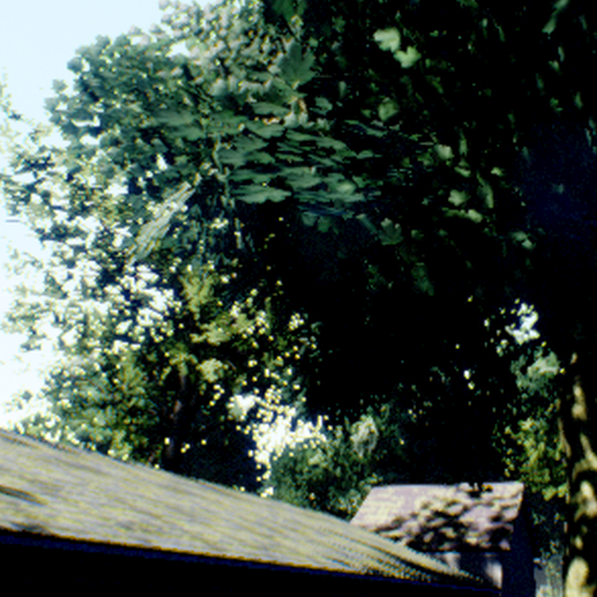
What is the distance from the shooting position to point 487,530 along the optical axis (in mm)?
41433

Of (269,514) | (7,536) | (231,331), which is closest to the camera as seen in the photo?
(7,536)

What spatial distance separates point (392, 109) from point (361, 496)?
7854 centimetres

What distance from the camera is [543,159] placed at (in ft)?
21.7

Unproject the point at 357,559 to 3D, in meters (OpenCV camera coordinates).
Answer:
(1.46, 5.55, 15.11)

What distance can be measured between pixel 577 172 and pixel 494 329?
38.0ft

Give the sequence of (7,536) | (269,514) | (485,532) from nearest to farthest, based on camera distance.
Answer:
(7,536), (269,514), (485,532)

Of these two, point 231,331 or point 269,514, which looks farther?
point 231,331

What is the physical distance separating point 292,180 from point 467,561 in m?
37.8

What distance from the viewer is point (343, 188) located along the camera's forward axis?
26.4 ft

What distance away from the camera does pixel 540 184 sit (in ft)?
26.5

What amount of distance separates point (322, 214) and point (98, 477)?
7.47m

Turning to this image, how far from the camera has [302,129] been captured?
35.1 feet

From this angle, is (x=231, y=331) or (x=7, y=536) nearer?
(x=7, y=536)

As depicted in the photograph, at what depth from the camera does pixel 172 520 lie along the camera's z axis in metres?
11.1

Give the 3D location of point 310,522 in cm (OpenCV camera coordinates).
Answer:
(58, 614, 1969)

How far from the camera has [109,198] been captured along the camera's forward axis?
32.4 m

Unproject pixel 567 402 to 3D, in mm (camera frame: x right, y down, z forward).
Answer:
(5121, 1971, 11955)

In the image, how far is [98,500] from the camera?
1052 cm

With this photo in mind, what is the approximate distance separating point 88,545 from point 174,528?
2.52 metres

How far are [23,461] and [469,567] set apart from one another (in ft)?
115

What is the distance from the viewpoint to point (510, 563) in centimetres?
4161
